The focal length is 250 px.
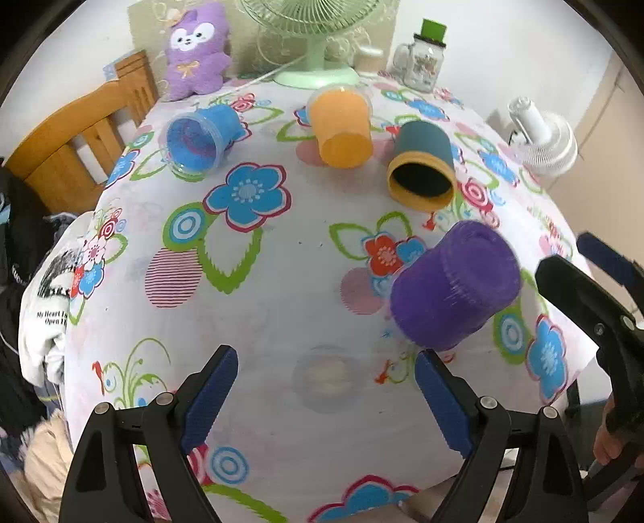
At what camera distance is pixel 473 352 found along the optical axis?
16.8 centimetres

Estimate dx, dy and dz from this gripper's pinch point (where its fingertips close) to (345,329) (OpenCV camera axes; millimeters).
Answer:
(15, 0, 41)

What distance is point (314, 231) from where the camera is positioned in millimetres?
206

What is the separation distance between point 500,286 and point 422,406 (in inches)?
3.94

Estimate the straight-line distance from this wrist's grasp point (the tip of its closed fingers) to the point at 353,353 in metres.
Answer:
0.043

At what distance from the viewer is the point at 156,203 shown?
0.213 meters

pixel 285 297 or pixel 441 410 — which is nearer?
pixel 441 410

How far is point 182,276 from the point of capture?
0.590ft

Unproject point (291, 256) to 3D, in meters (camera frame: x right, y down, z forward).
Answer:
(-0.026, -0.019, 0.195)

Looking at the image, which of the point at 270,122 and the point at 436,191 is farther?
the point at 270,122

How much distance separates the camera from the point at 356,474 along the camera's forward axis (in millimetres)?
127

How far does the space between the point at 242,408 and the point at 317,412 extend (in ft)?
0.166

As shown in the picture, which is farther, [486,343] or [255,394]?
[486,343]

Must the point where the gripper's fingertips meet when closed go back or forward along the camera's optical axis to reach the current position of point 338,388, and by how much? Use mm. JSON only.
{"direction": "forward", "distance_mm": 23}

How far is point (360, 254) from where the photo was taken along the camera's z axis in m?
0.199

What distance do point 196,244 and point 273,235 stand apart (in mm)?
70

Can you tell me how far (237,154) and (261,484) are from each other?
1.043 feet

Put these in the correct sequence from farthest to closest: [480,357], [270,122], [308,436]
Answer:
1. [270,122]
2. [480,357]
3. [308,436]

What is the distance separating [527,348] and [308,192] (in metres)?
0.264

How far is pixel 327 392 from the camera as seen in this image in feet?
0.500

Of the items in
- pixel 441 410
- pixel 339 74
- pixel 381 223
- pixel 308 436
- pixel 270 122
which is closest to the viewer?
pixel 441 410

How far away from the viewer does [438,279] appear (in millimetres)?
118

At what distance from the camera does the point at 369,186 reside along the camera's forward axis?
235 millimetres

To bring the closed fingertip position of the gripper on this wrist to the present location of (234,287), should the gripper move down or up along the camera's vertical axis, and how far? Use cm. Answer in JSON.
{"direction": "up", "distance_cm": 2.9}

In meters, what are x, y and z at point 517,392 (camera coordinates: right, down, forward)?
(0.171, 0.099, 0.152)

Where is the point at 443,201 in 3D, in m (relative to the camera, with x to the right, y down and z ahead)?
(0.117, -0.077, 0.214)

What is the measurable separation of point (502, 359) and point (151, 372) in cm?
28.6
